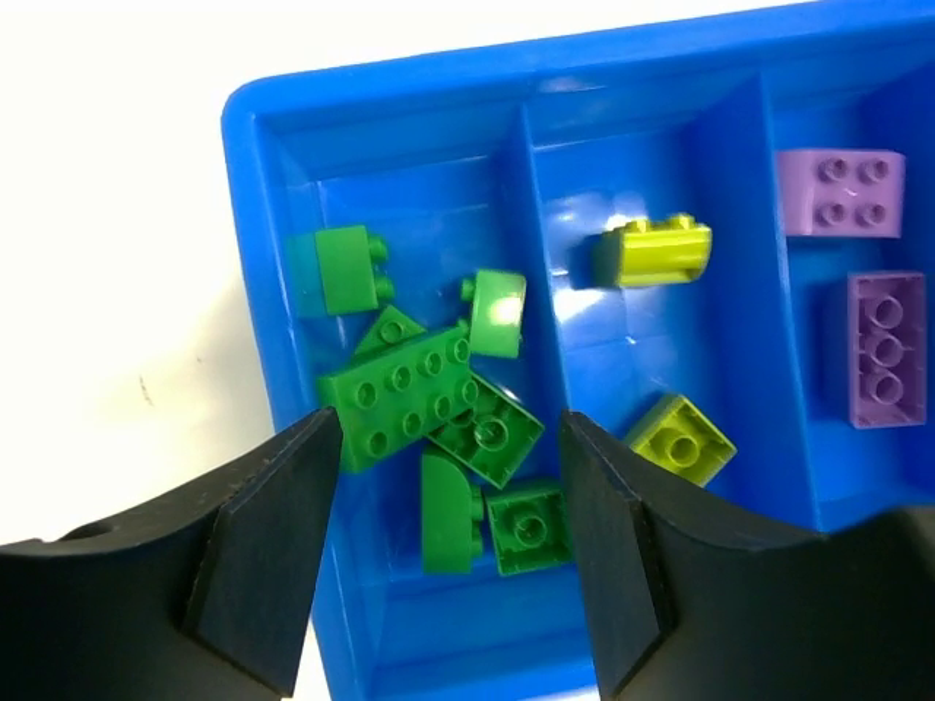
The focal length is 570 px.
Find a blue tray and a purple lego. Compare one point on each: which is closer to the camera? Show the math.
Blue tray: pixel (494, 156), depth ≈ 23.8 cm
Purple lego: pixel (839, 193), depth ≈ 21.3 cm
Comparison: 21.3 < 23.8
Answer: purple lego
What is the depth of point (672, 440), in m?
0.231
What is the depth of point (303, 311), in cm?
18.0
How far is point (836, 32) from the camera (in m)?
0.171
